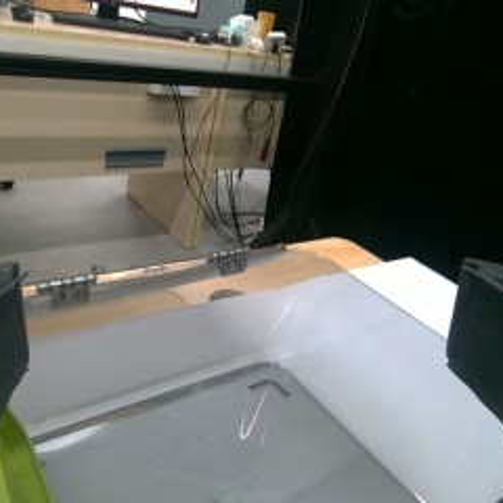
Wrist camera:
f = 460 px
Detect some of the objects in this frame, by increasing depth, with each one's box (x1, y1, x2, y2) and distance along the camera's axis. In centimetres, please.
black keyboard: [50, 13, 189, 40]; 148.6 cm
black cable: [172, 86, 233, 239]; 159.1 cm

